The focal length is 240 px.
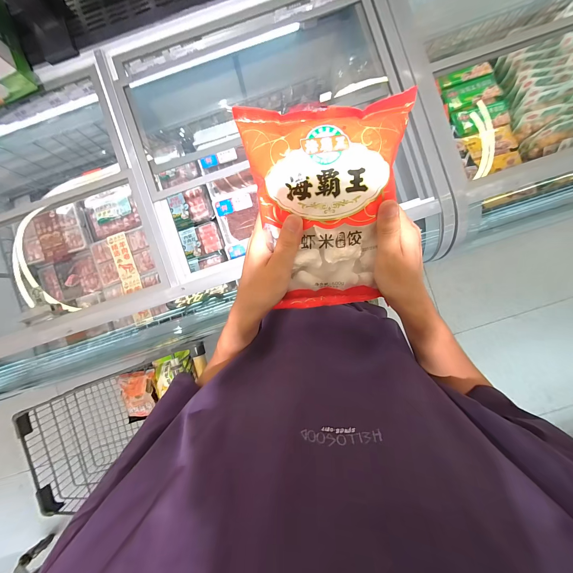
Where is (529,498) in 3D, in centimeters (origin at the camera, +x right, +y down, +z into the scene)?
(17.0, 14.9, 16.9)

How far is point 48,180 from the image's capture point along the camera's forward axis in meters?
0.92

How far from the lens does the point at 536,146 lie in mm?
912

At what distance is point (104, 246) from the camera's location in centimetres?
89.0

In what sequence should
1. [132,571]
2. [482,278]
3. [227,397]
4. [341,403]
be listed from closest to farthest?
1. [132,571]
2. [341,403]
3. [227,397]
4. [482,278]

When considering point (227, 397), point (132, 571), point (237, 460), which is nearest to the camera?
point (132, 571)

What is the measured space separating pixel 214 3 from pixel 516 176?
0.89 meters

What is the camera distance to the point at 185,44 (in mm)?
658

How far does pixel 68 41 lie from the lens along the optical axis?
0.62 m

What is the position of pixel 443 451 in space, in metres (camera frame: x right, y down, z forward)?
(0.124, 0.131, 0.191)

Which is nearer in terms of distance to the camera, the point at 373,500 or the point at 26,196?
the point at 373,500

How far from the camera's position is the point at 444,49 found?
879 mm

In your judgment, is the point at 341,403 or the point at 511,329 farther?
the point at 511,329

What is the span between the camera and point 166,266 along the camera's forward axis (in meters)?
0.63

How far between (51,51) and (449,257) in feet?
5.65

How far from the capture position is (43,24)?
1.948 ft

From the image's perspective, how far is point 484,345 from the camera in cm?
140.0

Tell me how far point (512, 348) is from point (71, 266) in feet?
7.38

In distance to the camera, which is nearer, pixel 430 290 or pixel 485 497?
pixel 485 497

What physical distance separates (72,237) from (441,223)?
1.21 meters

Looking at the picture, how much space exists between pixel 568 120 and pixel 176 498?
148.7 centimetres

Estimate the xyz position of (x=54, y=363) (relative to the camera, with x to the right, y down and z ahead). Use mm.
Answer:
(-810, 268, 843)

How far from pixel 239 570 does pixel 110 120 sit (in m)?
0.91
